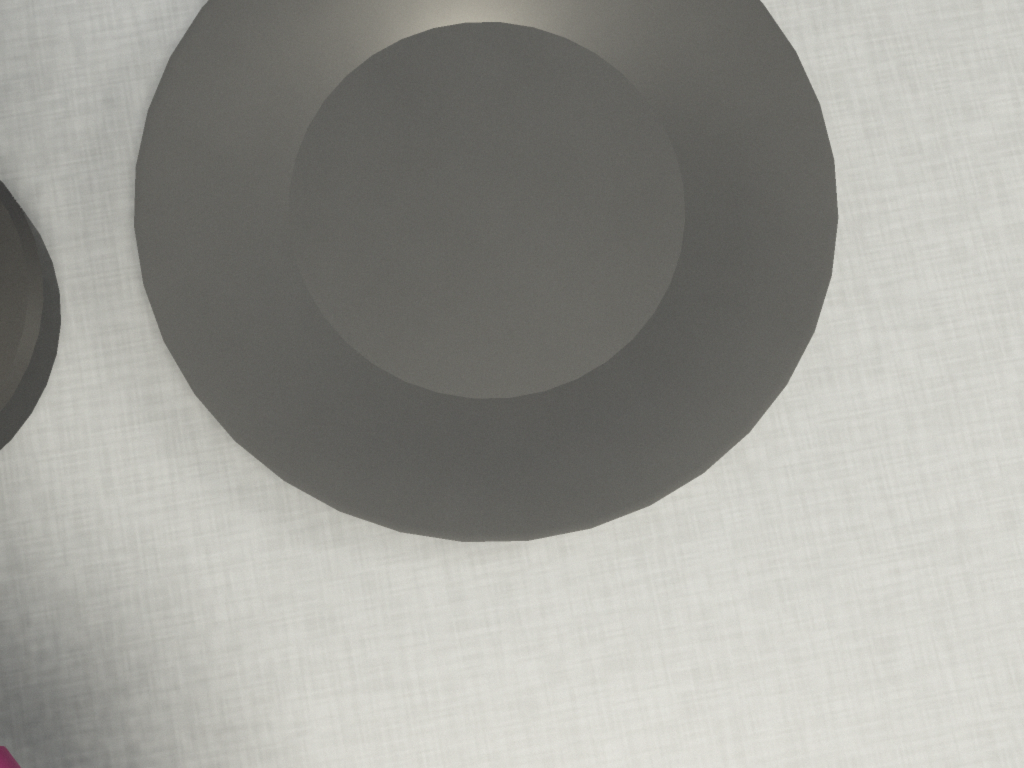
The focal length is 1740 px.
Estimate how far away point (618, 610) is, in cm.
59.3
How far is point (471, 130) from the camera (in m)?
0.627
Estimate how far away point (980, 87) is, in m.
0.642
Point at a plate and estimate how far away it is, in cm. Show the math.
Pixel: (486, 247)
Endpoints: (141, 271), (831, 271)
Apparent size = 831 - 141 = 690 px
Real size ≈ 23.9 cm
Distance from the camera = focal length * real size / apparent size = 1740 * 23.9 / 690 = 60.3 cm
